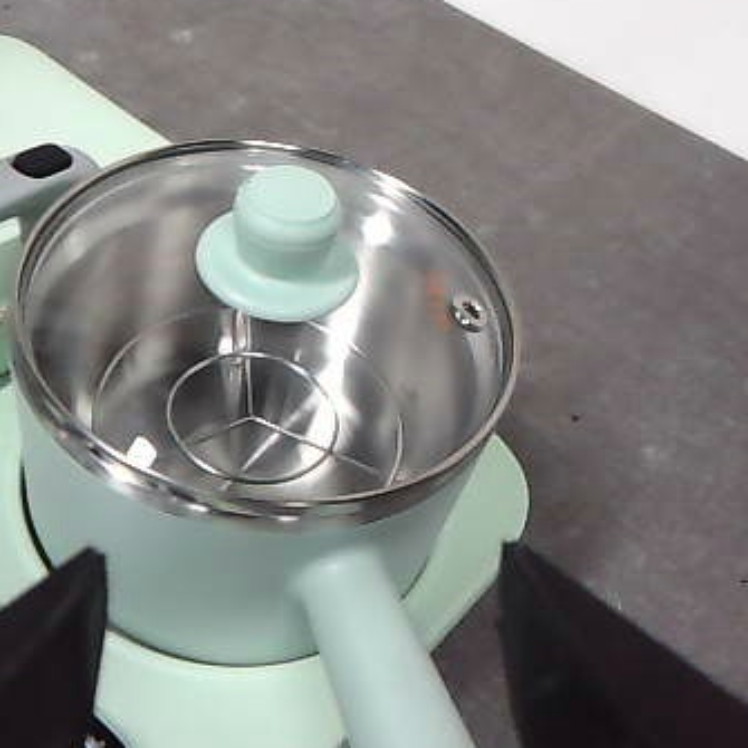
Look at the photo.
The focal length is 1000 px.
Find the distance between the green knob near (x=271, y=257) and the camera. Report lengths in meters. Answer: approximately 0.284 m
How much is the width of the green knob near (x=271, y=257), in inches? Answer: approximately 1.7 in
